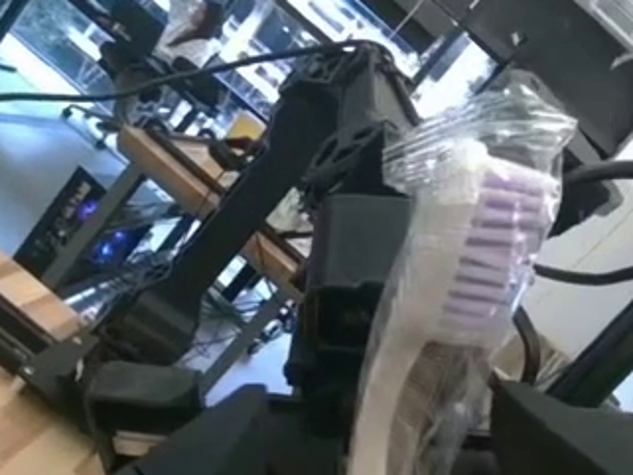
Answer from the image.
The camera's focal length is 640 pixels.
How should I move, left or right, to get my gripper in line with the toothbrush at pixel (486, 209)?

right

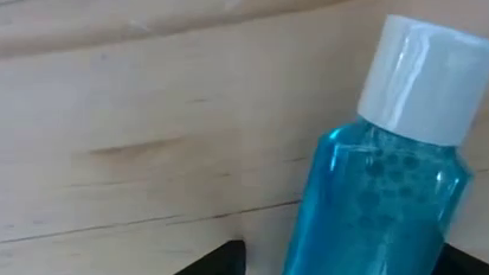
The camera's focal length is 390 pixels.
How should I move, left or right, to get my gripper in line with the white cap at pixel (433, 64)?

right

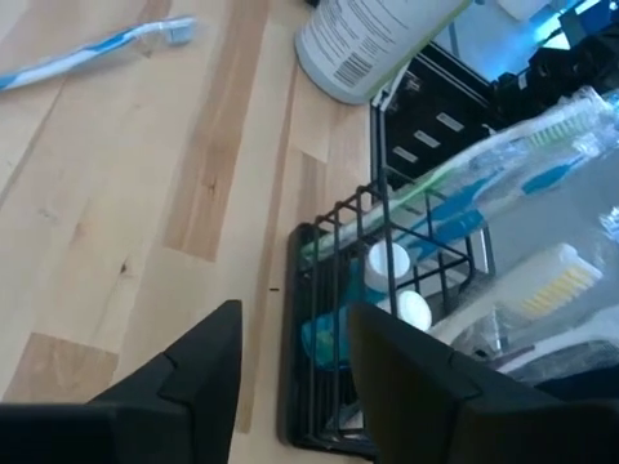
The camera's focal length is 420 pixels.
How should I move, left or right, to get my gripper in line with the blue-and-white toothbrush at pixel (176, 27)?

left

